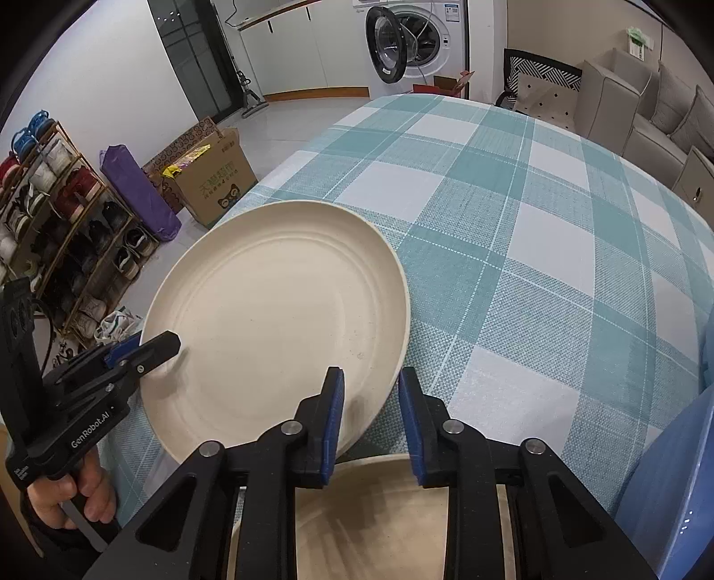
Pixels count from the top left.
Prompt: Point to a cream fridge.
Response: can't see any cream fridge

Prompt: Is there a large cream plate in this image? (yes/no)
Response: yes

